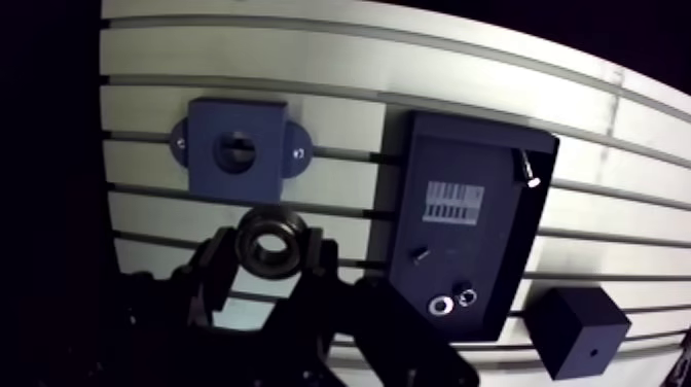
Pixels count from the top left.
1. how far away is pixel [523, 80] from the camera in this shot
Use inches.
Somewhere near 11.5 inches.
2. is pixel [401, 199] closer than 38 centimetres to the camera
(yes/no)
yes
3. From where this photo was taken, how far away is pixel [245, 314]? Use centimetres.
37.8 centimetres.
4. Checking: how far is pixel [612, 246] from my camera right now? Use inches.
Looks like 14.0 inches.
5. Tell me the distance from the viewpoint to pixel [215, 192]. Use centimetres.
It's roughly 30.1 centimetres from the lens.
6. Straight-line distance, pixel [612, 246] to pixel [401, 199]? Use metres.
I get 0.261 metres.
